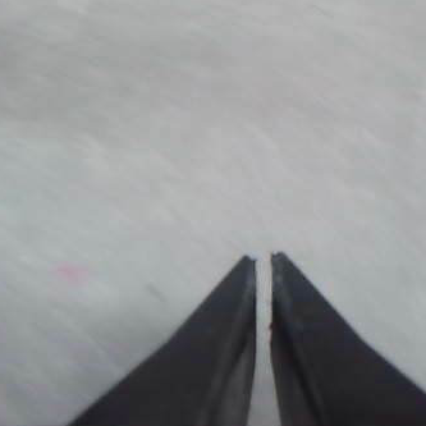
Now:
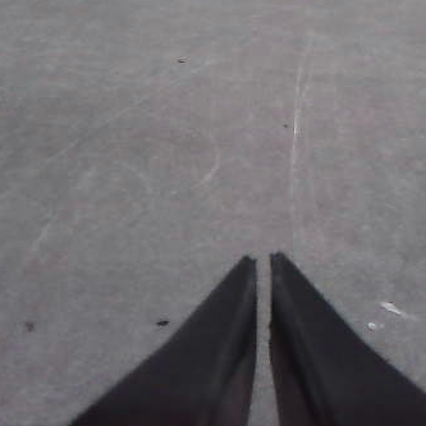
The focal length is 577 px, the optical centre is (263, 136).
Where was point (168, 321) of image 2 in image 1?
hidden
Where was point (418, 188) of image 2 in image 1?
out of view
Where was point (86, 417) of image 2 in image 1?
on the gripper
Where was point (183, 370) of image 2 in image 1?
on the gripper
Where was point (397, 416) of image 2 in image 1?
on the gripper
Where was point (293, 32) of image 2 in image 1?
out of view
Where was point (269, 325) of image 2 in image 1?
on the gripper
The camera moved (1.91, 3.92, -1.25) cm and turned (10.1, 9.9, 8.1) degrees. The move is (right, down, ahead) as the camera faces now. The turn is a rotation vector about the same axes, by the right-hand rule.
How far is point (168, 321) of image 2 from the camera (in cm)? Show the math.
Match in image 1: hidden, so can't triangulate
Depth by eye ~ 24.6 cm
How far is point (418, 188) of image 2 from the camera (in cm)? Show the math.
Match in image 1: out of view, so can't triangulate
Depth by eye ~ 34.7 cm
